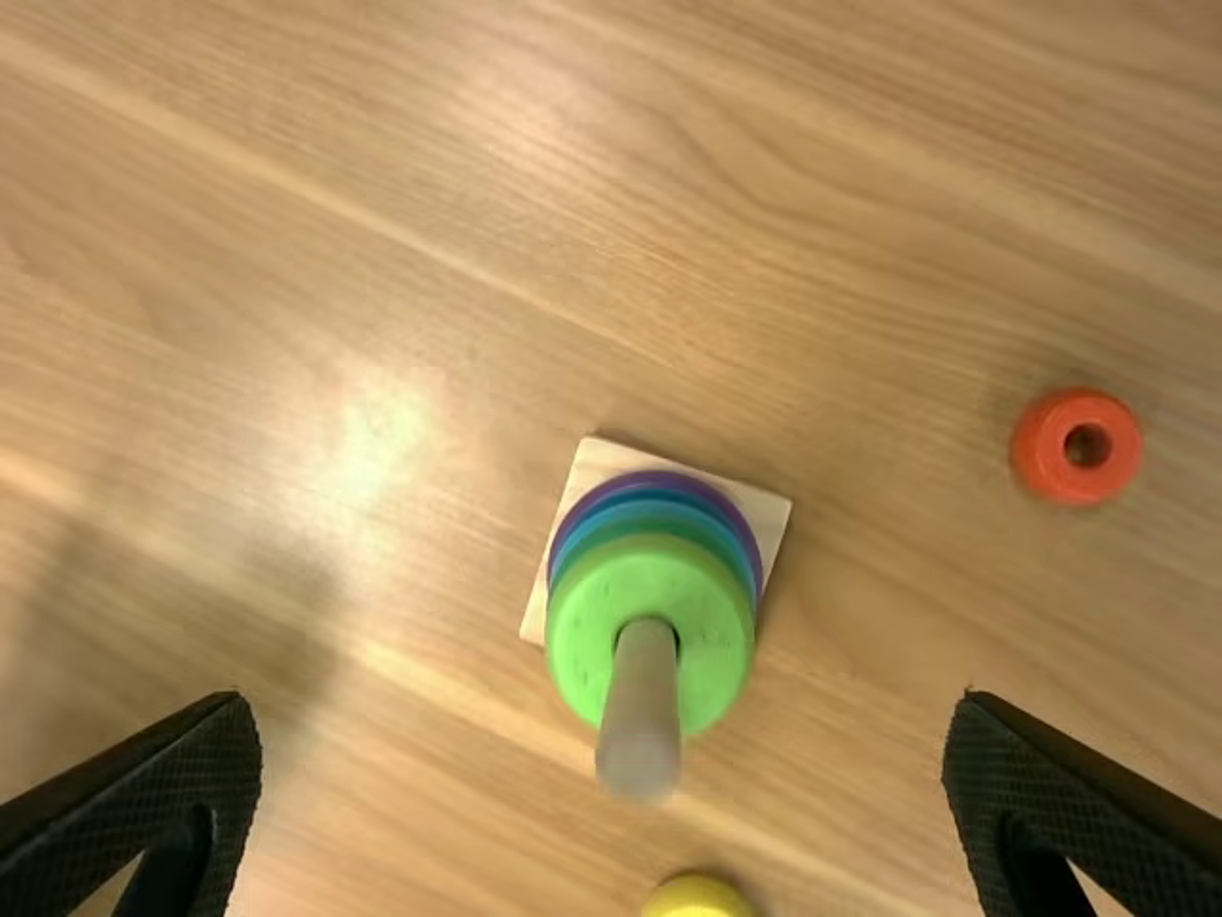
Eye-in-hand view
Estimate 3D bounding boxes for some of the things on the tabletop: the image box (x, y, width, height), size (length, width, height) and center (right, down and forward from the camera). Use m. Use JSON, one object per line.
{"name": "red ring", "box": [1012, 390, 132, 116], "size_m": [0.042, 0.040, 0.020], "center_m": [0.173, -0.004, 0.281]}

